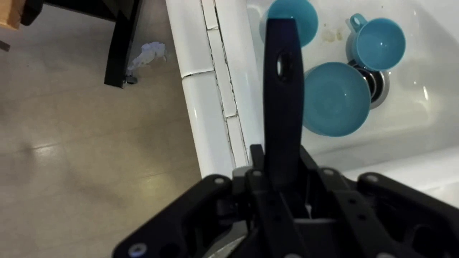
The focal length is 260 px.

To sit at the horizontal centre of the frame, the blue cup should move left.
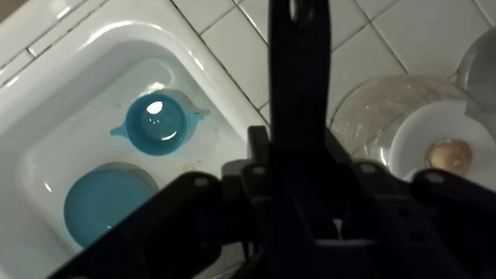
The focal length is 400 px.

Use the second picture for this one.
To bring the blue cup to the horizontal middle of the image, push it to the right.
